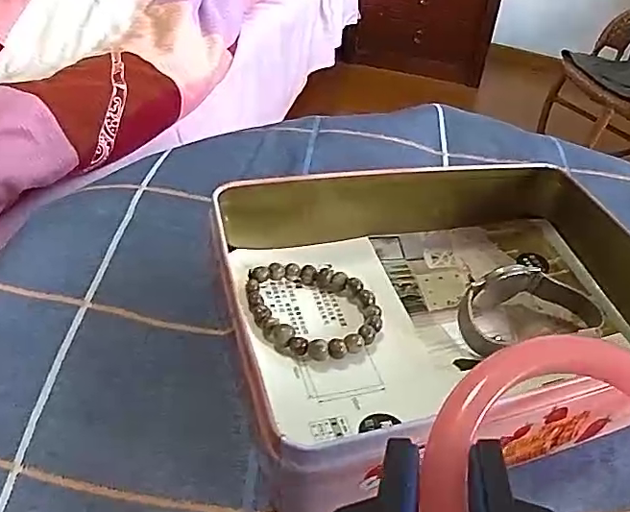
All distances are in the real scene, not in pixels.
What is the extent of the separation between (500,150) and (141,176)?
0.819ft

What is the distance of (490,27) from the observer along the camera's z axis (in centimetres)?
199.8

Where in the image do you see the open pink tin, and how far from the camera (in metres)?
[461,182], 0.313 metres

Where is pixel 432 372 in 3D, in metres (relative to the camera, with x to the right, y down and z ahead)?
(0.051, 0.051, 0.251)

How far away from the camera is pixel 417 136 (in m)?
0.409

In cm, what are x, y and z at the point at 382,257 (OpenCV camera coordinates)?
(3.6, 0.1, 31.0)

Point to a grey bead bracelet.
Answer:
(317, 354)

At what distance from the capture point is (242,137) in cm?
38.6

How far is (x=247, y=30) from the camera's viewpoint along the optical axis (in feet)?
3.544

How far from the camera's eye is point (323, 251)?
311 millimetres

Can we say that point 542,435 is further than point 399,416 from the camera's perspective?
No

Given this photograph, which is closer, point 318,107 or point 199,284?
point 199,284

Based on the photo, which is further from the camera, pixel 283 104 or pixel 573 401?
pixel 283 104

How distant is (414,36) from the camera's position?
6.860ft

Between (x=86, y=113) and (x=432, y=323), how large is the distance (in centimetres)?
47.3

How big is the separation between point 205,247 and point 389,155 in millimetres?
145

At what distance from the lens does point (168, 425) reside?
0.728 ft

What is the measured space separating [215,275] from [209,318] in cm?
2.9

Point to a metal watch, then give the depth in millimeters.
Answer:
[519, 306], 287 millimeters

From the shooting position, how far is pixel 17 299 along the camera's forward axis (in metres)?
0.260
